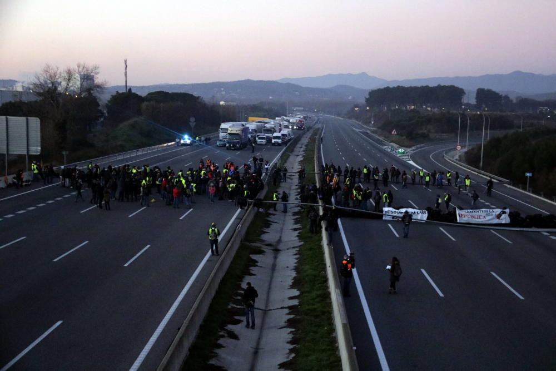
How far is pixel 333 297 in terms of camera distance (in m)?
17.0

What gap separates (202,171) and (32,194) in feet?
32.6

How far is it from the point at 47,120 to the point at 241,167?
26.7 metres

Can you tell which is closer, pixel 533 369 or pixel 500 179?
pixel 533 369

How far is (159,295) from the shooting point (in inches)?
698

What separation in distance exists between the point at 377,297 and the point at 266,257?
7862 mm

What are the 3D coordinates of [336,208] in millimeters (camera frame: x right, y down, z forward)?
(2523, 990, 26609)

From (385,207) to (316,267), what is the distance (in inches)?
433

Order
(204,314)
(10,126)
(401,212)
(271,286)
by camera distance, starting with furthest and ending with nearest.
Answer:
1. (10,126)
2. (401,212)
3. (271,286)
4. (204,314)

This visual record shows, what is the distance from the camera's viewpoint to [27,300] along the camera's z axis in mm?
16422

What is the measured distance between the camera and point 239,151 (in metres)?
72.4

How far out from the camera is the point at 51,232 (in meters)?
25.2

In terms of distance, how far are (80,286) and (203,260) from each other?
5016 mm

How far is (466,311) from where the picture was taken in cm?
1708

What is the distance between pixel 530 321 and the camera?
16406 mm

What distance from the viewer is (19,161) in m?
58.2

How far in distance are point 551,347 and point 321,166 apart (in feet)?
133

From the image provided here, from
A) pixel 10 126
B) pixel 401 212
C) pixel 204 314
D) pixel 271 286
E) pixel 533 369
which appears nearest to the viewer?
pixel 533 369

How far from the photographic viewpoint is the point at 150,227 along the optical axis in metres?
27.3

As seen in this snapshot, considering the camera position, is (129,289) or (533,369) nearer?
(533,369)

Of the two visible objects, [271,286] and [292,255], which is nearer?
[271,286]

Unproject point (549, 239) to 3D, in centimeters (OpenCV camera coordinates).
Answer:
(1239, 246, 2795)

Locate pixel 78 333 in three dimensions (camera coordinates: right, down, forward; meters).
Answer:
(-4.70, 3.48, 14.41)
